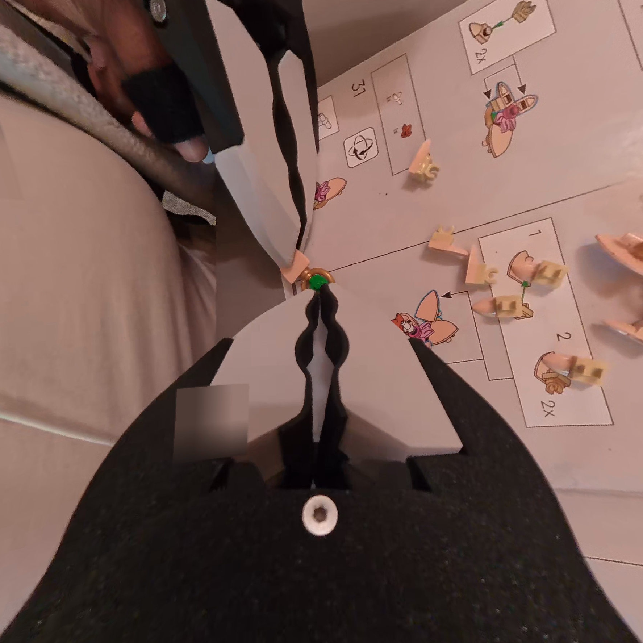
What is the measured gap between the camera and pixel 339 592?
4.2 centimetres

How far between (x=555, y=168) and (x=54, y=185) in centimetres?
19.6

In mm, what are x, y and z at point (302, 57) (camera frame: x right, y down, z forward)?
(-9, -124, 133)

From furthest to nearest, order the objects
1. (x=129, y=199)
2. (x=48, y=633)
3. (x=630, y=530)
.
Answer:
1. (x=129, y=199)
2. (x=630, y=530)
3. (x=48, y=633)

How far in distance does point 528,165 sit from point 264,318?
4.59 inches

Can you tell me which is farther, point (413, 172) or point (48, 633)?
point (413, 172)

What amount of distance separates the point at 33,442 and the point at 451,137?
0.667ft

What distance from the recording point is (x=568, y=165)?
0.344 ft

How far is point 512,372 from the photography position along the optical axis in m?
0.11

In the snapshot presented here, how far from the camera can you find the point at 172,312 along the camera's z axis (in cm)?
16.1

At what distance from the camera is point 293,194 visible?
0.14 metres

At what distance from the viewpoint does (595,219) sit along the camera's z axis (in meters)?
0.10

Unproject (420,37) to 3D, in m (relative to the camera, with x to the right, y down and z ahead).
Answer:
(0.045, -0.131, 0.130)

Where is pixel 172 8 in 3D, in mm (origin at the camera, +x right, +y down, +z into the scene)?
(-41, -87, 78)

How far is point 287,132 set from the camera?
12.8cm

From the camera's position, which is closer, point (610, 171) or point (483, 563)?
point (483, 563)

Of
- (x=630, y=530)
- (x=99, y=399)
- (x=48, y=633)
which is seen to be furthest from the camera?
(x=99, y=399)

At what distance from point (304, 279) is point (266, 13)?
0.11 m

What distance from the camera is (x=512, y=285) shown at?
0.369ft

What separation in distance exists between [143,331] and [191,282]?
5.2cm

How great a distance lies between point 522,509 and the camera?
55mm

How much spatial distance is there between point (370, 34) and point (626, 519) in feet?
0.74
